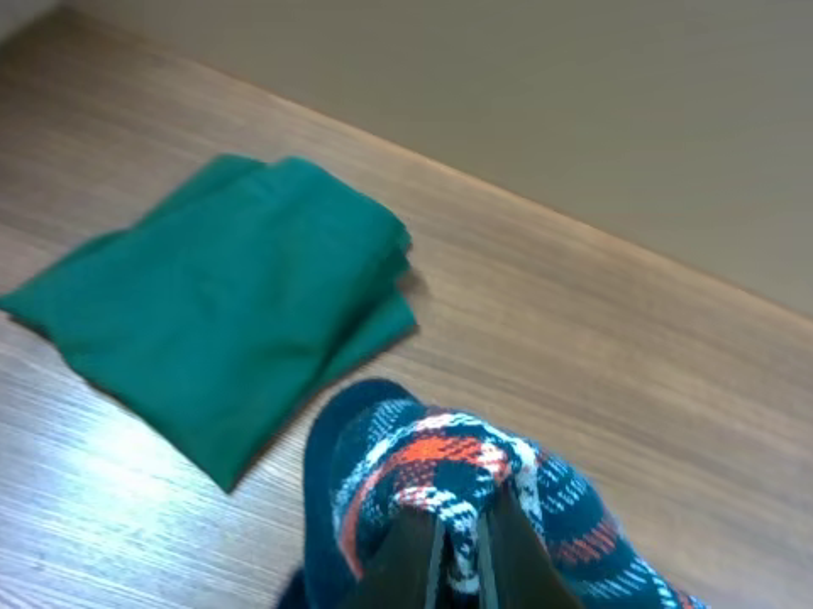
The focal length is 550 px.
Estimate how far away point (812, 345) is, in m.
0.602
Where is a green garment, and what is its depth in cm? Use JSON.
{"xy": [214, 307], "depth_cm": 41.5}
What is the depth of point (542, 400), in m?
0.498
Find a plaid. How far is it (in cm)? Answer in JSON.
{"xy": [424, 474], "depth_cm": 8.8}
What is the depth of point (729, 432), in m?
0.523
